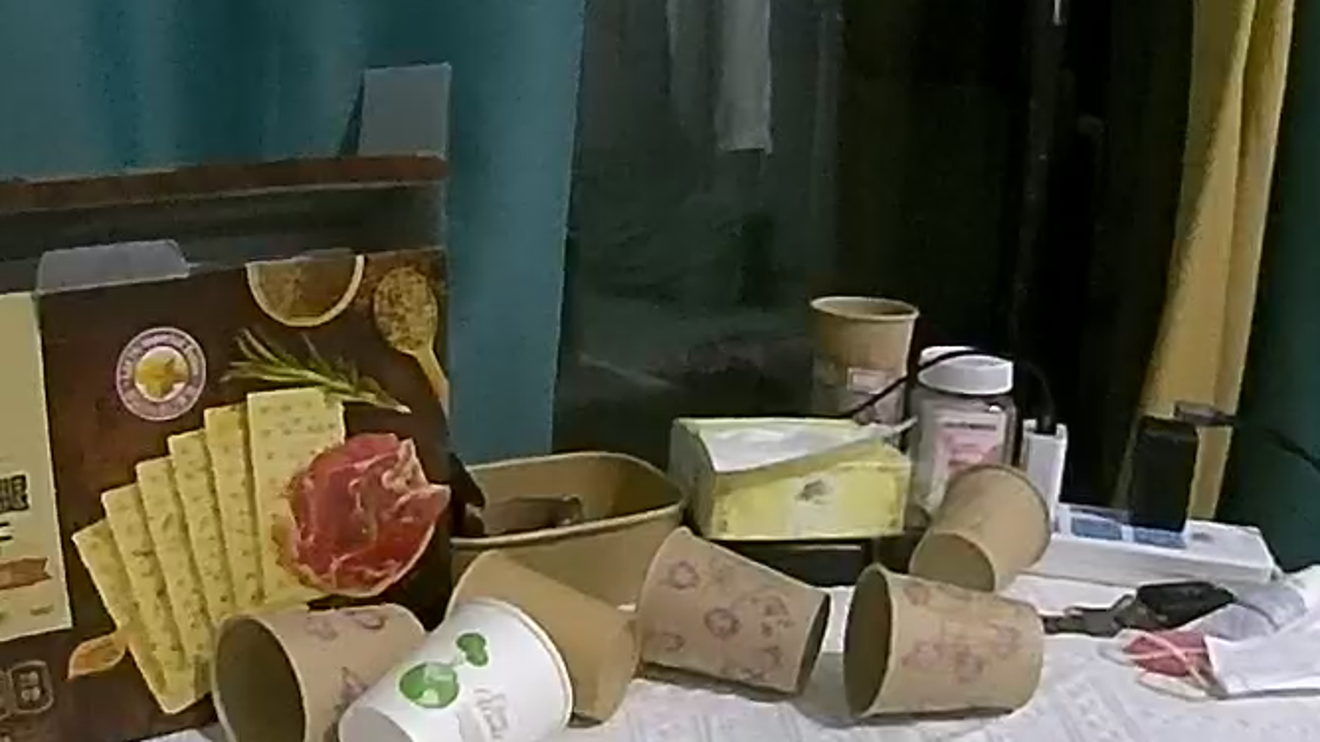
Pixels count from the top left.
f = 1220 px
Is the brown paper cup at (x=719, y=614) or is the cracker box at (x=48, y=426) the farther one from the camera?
the brown paper cup

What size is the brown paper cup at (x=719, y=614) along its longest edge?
approx. 9.1 cm

